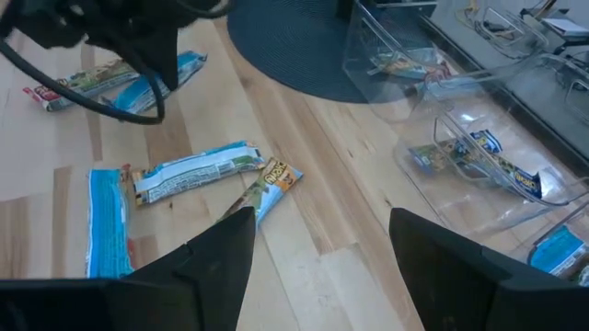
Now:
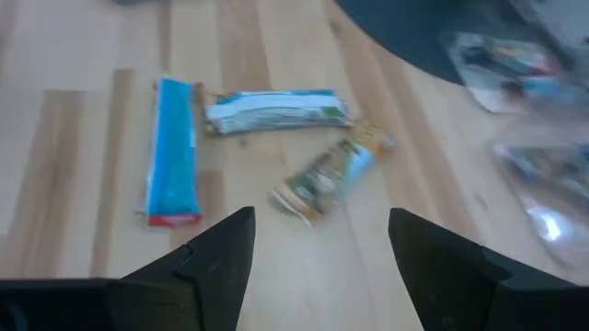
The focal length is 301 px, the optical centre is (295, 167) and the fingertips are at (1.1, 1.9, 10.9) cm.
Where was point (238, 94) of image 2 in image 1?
[160, 166]
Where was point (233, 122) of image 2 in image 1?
[158, 191]
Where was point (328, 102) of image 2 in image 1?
[240, 153]
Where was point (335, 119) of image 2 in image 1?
[247, 165]
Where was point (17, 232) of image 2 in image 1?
out of view
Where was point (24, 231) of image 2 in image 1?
out of view
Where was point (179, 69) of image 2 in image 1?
[110, 157]
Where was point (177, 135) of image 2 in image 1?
[109, 213]
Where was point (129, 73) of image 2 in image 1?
[66, 169]
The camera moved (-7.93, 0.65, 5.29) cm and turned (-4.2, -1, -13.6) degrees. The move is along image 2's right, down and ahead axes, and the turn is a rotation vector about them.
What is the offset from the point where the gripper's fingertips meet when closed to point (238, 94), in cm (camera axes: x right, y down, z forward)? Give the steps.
In image 1: (160, 166)
Lens distortion: small
Corrected for the turn = (160, 166) rotated by (4.2, 1, 13.6) degrees = (172, 113)
Shift in x = 172 - 238 = -66 px
Pixels from centre = 172 - 295 = -123 px
Depth = (focal length × move right - pixels from centre × move ahead) / shift = (301 × (-7.93) - (-123) × 5.29) / (-66) = (-2386.93 - (-650.67)) / (-66) = -1736.26 / (-66) = 26.3 cm
Right of the camera = (x - centre x) × depth / focal length = (238 - 295) × 26.3 / 301 = -5.0 cm
Down from the camera = (y - centre y) × depth / focal length = (94 - 167) × 26.3 / 301 = -6.4 cm
From the fingertips = (right, down, depth) - fingertips = (-5.0, -6.4, 26.3) - (1.1, 1.9, 10.9) = (-6.1, -8.3, 15.4) cm
Between the fingers? no
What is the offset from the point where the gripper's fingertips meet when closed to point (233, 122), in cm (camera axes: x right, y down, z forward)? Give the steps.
In image 1: (158, 191)
Lens distortion: small
Corrected for the turn = (158, 191) rotated by (4.2, 1, 13.6) degrees = (165, 137)
Shift in x = 165 - 233 = -68 px
Pixels from centre = 165 - 295 = -130 px
Depth = (focal length × move right - pixels from centre × move ahead) / shift = (301 × (-7.93) - (-130) × 5.29) / (-68) = (-2386.93 - (-687.7)) / (-68) = -1699.23 / (-68) = 25.0 cm
Right of the camera = (x - centre x) × depth / focal length = (233 - 295) × 25.0 / 301 = -5.1 cm
Down from the camera = (y - centre y) × depth / focal length = (122 - 167) × 25.0 / 301 = -3.7 cm
From the fingertips = (right, down, depth) - fingertips = (-5.1, -3.7, 25.0) - (1.1, 1.9, 10.9) = (-6.2, -5.6, 14.1) cm
Between the fingers? no
